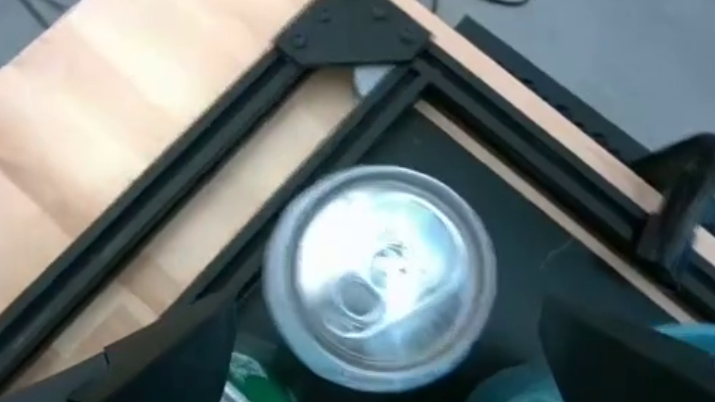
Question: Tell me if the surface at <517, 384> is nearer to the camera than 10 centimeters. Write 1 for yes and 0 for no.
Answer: 0

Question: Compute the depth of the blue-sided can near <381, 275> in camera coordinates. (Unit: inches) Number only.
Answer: 5.2

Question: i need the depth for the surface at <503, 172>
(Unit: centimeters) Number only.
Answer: 26.9

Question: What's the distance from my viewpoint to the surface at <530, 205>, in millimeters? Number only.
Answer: 263

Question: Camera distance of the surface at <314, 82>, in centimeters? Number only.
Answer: 27.0

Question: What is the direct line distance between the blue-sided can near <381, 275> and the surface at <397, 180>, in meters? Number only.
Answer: 0.027

